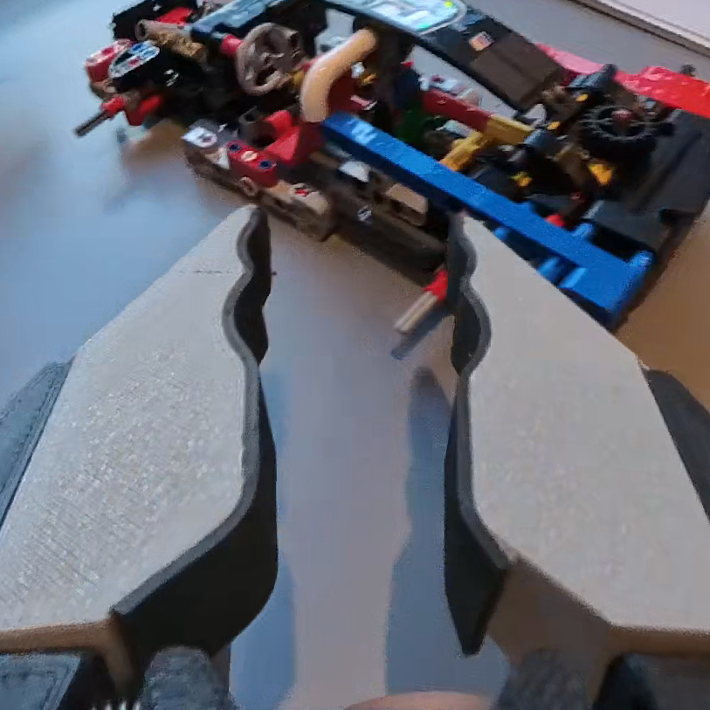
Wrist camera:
Input: Please tell me the depth of pixel x=114, y=65 as seen from the camera.
A) 11 in
B) 3 in
C) 19 in
D) 6 in
Output: A) 11 in
Input: Judging from the image, how far is pixel x=114, y=65 from pixel x=238, y=663?
A) 6 in
B) 14 in
C) 9 in
D) 22 in
Output: C) 9 in
Input: distance from camera to pixel x=537, y=446?
A) 3 in
B) 2 in
Output: A) 3 in
Input: What depth does the camera see pixel x=238, y=663 at?
A) 9 in
B) 7 in
Output: B) 7 in
Input: Straight-line distance, pixel x=537, y=446 to pixel x=34, y=704? No need to be exact.
Output: 2 in.
